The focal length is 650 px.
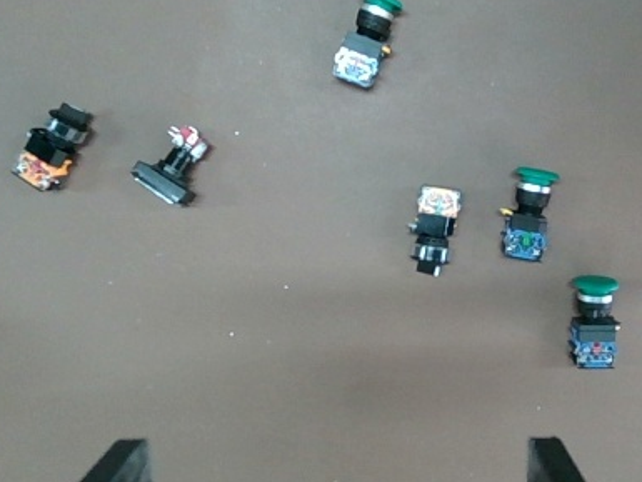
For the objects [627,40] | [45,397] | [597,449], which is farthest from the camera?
[45,397]

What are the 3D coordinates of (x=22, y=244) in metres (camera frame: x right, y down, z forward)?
(-0.273, 0.003, 0.619)

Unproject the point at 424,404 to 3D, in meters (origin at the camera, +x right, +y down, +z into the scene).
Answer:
(0.095, 0.149, 0.587)

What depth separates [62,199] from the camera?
1.997ft

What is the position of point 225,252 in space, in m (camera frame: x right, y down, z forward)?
(-0.084, 0.010, 0.594)

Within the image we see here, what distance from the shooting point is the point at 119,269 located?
610 mm

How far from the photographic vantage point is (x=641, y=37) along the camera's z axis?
1.716 ft

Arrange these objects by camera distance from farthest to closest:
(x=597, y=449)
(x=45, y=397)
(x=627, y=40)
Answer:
(x=45, y=397)
(x=597, y=449)
(x=627, y=40)

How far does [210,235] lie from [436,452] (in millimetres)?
286

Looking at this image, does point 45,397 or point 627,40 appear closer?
point 627,40

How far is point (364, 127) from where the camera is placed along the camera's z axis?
22.21 inches

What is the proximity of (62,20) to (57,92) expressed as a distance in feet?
0.207

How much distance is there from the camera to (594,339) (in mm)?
532

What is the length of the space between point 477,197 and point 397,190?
0.232 feet

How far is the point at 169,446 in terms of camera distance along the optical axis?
0.625 metres

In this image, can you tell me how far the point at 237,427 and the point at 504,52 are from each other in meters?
0.416

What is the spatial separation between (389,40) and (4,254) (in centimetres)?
40.2

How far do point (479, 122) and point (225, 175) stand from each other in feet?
0.751

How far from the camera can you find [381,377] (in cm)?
58.9

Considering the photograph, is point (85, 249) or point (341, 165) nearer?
point (341, 165)

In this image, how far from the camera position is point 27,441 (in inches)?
25.31

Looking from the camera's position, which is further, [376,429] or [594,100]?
[376,429]

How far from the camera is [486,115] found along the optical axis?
549 millimetres
